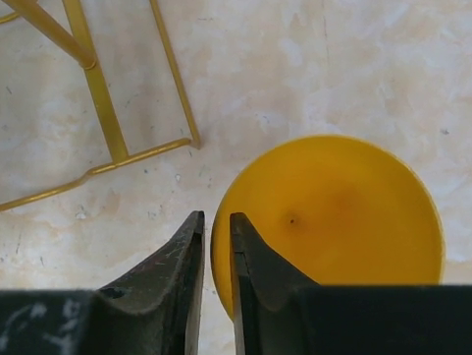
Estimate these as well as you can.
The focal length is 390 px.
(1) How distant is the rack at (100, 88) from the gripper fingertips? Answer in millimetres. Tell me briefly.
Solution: 157 millimetres.
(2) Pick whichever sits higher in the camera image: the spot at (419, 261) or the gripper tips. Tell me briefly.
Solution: The gripper tips are higher in the camera image.
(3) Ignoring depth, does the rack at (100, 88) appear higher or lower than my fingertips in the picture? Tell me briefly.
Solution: The rack at (100, 88) is higher in the picture.
